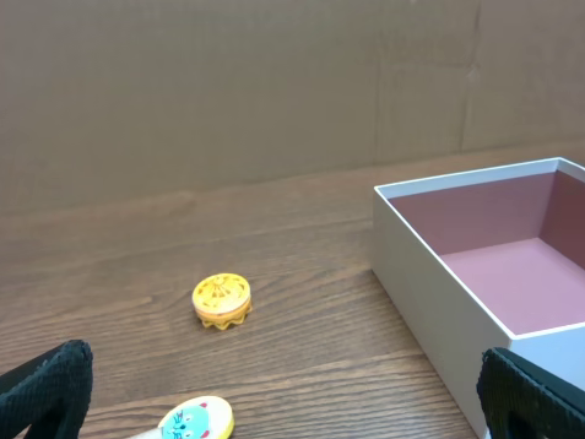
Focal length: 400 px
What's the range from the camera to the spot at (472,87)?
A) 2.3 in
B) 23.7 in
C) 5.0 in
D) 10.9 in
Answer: B
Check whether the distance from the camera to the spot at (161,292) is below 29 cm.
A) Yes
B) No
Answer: B
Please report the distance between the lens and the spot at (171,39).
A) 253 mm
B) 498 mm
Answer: B
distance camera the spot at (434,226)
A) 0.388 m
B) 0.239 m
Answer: A
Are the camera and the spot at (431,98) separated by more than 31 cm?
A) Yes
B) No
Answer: A
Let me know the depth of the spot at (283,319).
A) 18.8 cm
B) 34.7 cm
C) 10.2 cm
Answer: B
